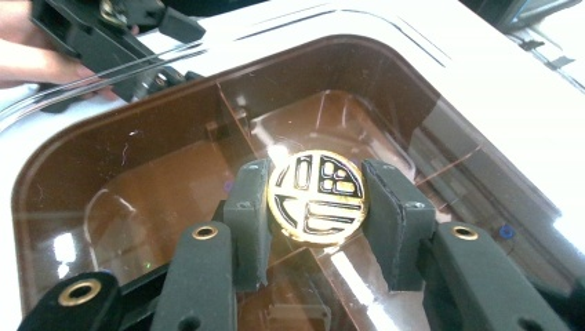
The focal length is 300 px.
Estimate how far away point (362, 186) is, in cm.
9.2
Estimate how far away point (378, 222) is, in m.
0.085
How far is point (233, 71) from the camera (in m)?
0.191
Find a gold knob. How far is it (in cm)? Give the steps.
Pixel: (318, 197)
Edges: (316, 151), (316, 243)
Size in the image = 243 - 151 = 92 px
Real size ~ 2.9 cm
Distance from the camera = focal length * real size / size in the image = 300 * 2.9 / 92 = 9.5 cm
